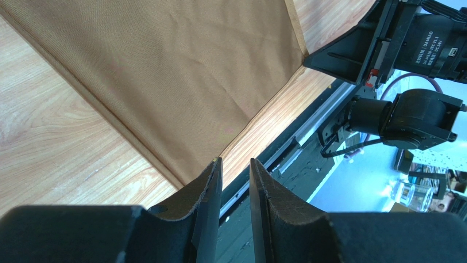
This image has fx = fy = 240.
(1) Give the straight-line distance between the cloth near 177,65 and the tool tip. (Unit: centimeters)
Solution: 12.3 centimeters.
